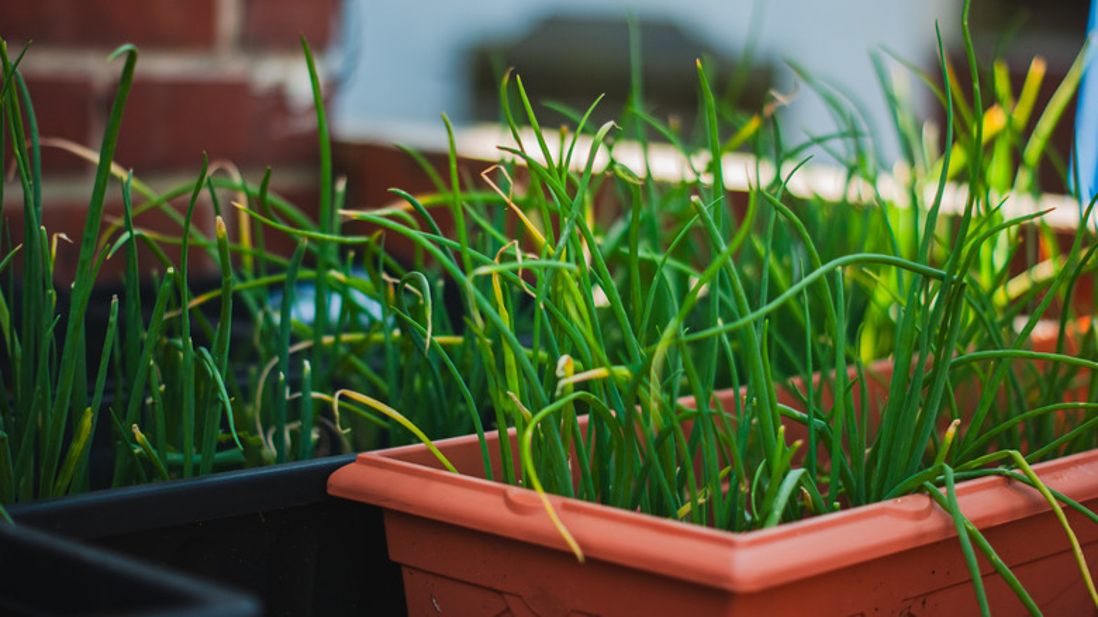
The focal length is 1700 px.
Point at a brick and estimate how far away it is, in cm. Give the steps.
Location: (211, 124)
Edges: (104, 107), (313, 130)
Size in the image = √((313 − 104)² + (130 − 107)²) = 210 px
True size ≈ 20.7 cm
Depth = focal length × true size / size in the image = 1700 × 20.7 / 210 = 167.6 cm
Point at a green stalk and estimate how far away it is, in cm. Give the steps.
Location: (85, 269)
Edges: (47, 476), (127, 45)
Size in the image = √((127 − 47)² + (476 − 45)²) = 438 px
True size ≈ 22.5 cm
Depth = focal length × true size / size in the image = 1700 × 22.5 / 438 = 87.3 cm
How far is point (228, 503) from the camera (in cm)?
87.3
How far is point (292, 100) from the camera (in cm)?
179.3
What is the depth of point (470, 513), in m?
0.848
